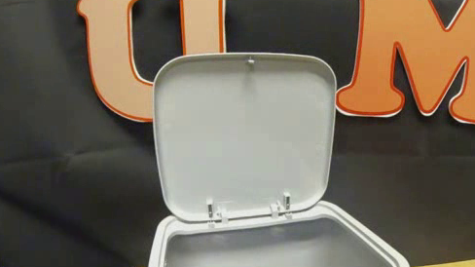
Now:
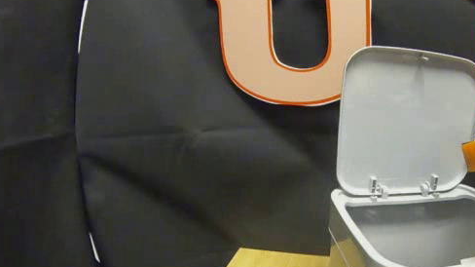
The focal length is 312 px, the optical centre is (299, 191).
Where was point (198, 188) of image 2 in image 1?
[79, 211]
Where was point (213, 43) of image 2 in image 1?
[82, 61]
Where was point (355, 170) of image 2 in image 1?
[187, 193]
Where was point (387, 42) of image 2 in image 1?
[239, 46]
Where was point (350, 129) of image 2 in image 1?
[172, 149]
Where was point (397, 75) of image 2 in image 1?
[221, 84]
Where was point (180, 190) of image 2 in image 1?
[64, 214]
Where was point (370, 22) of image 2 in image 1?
[224, 26]
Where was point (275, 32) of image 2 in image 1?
[135, 45]
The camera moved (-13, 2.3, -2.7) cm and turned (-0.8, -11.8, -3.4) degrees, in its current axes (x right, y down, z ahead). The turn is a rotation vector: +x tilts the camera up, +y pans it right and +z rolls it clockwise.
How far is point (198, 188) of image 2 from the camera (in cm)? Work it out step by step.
Same point in image 1: (79, 211)
Lens distortion: too large to triangulate
Estimated depth ≈ 67.2 cm
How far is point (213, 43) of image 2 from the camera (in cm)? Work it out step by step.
Same point in image 1: (82, 61)
Lens distortion: too large to triangulate
Estimated depth ≈ 53.0 cm
